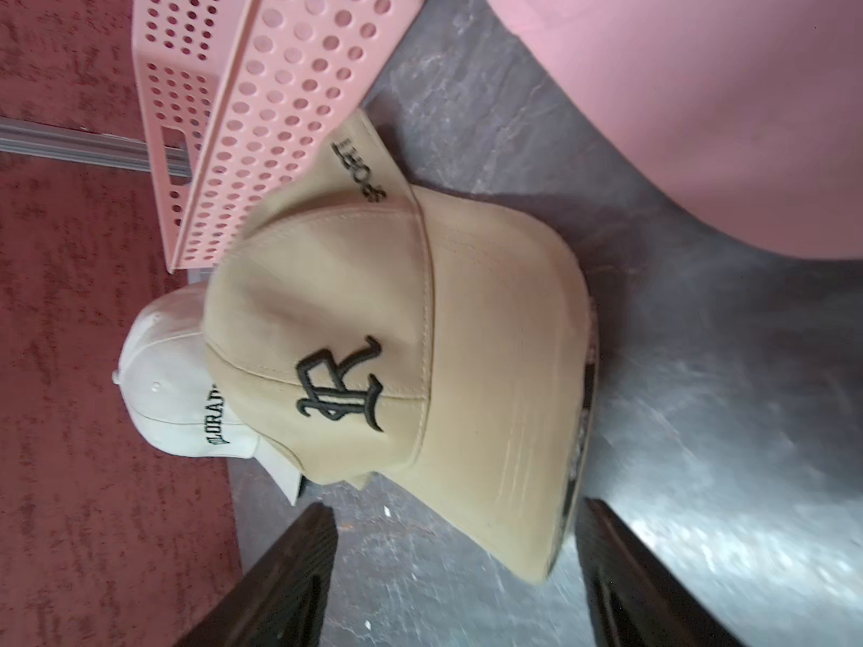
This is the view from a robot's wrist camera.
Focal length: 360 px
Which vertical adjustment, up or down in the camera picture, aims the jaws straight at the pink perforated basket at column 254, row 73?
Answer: Up.
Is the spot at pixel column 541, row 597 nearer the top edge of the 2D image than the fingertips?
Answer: No.
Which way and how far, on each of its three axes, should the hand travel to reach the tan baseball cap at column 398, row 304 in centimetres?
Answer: Left by 2.7 cm, up by 1.5 cm and forward by 9.6 cm.
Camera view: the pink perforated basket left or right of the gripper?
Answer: Left.
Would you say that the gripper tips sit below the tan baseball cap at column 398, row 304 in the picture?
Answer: Yes.
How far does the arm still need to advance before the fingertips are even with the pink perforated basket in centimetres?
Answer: 16.7 cm.
